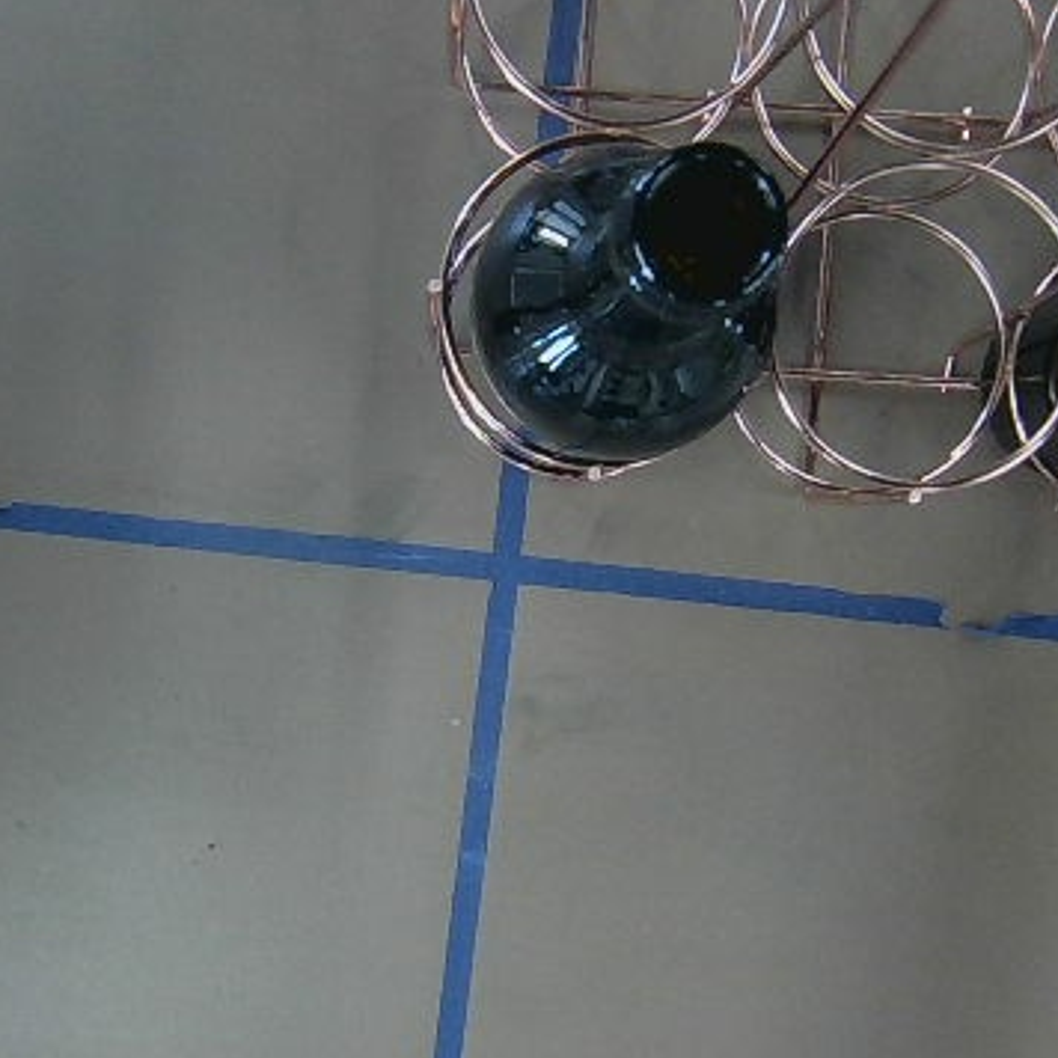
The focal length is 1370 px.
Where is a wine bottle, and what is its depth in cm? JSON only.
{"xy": [628, 268], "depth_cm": 22.7}
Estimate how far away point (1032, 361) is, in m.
0.41
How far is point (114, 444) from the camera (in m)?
0.48
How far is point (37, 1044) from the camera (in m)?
0.50
